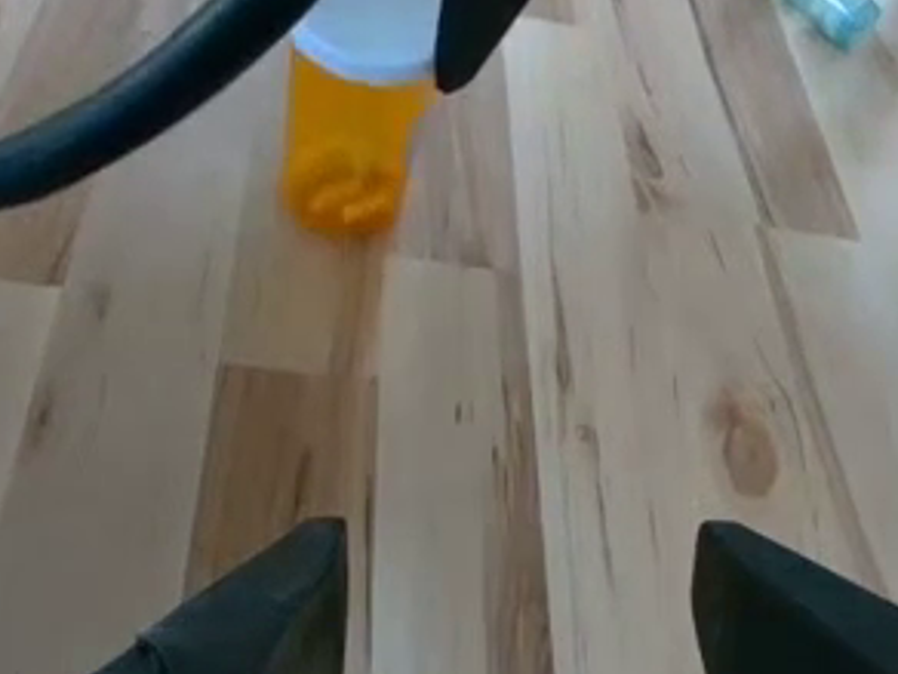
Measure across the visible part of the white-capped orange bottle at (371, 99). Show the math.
Actual size ≈ 3.9 cm
Edges: (292, 93), (430, 104)
Apparent size = √((430 - 292)² + (104 - 93)²) = 138 px
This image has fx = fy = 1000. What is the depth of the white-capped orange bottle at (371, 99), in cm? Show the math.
Depth = focal length · actual size / apparent size = 1000 · 3.9 / 138 = 28.3 cm
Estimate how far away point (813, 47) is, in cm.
44.3
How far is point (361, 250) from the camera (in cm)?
30.7
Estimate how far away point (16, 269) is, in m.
0.274
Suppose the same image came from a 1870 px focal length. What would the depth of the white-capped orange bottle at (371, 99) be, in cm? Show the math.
Depth = focal length · actual size / apparent size = 1870 · 3.9 / 138 = 52.8 cm
